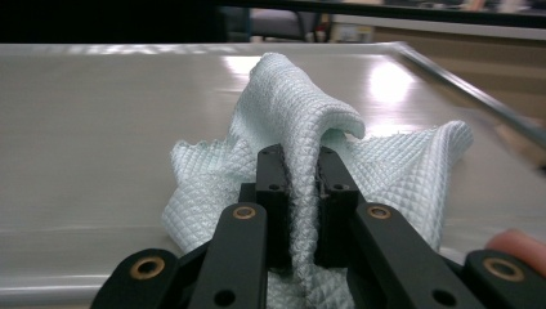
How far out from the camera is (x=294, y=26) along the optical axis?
10.098ft

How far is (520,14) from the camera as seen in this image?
3.582 ft

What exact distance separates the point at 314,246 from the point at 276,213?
15 millimetres

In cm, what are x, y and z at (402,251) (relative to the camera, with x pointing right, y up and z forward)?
(2.7, -2.0, 5.8)

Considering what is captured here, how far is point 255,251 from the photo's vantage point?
0.190 feet

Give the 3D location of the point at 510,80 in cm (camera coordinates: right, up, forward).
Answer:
(112.9, 34.9, 131.6)

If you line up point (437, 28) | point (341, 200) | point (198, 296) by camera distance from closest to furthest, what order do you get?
point (198, 296), point (341, 200), point (437, 28)

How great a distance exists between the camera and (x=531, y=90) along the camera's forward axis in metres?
1.31

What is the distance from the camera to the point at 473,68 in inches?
52.59

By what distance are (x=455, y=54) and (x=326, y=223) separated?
1594 millimetres

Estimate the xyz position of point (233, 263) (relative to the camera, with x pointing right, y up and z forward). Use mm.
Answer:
(-8, -21, 55)

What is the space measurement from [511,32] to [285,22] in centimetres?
219.2

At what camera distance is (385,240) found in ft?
0.20

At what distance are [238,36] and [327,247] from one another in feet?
6.18

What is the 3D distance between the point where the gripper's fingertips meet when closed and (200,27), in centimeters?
149.7

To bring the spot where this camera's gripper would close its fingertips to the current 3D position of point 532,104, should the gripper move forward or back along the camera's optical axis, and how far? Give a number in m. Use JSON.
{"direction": "forward", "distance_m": 1.227}

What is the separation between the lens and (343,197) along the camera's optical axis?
76 millimetres

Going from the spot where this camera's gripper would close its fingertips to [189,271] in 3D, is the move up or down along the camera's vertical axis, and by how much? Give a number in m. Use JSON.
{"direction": "down", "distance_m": 0.020}

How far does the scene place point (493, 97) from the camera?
1368mm

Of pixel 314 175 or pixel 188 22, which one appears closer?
pixel 314 175

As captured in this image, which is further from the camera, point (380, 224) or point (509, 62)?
point (509, 62)

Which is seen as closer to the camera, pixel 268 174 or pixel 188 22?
pixel 268 174

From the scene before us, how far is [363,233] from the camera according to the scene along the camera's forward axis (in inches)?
2.63

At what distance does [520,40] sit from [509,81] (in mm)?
183

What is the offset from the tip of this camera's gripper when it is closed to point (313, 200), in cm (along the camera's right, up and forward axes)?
(0.3, -0.7, -3.0)

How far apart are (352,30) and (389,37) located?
7.27 inches

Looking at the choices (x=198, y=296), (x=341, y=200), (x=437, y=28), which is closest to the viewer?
(x=198, y=296)
